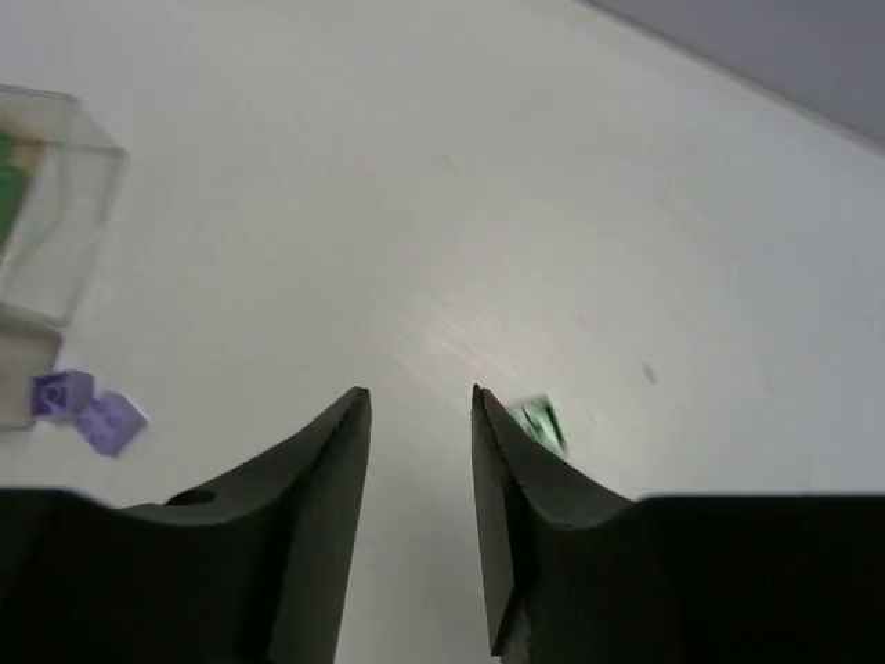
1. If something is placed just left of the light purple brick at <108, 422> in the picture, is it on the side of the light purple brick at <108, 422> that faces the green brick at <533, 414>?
no
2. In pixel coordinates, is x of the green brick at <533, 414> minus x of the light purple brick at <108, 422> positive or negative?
positive
